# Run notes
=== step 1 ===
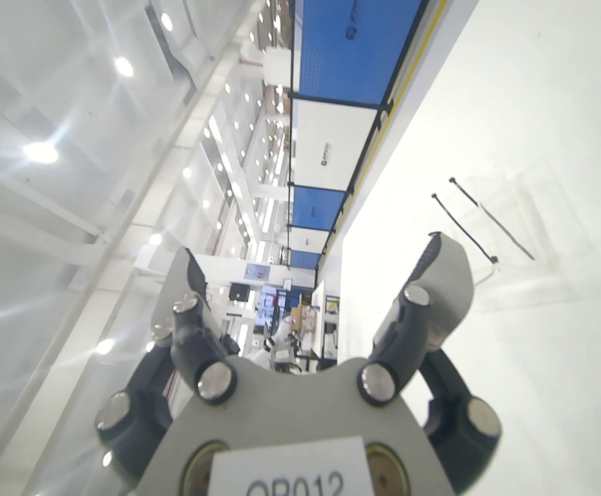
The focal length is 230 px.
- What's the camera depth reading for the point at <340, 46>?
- ~1.90 m
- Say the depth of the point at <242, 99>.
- ~4.92 m
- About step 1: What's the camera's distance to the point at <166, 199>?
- ~3.80 m
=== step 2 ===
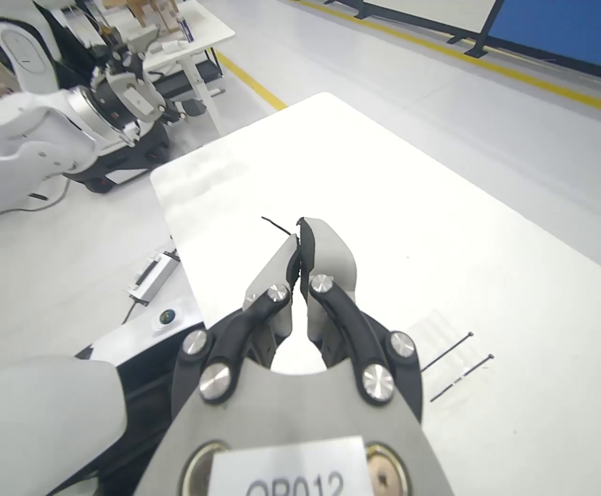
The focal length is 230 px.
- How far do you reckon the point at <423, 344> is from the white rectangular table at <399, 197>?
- ~0.28 m
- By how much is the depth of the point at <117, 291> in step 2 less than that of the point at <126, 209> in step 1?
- 2.29 m
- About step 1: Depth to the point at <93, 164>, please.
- ~2.84 m
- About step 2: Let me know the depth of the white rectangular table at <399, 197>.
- ~0.45 m
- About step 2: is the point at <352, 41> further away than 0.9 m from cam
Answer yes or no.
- Yes
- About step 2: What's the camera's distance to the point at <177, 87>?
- ~2.02 m
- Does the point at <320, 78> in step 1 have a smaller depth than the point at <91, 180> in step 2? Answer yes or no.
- No
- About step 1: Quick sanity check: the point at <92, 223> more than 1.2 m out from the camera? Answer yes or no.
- Yes
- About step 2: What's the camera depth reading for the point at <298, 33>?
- ~2.49 m
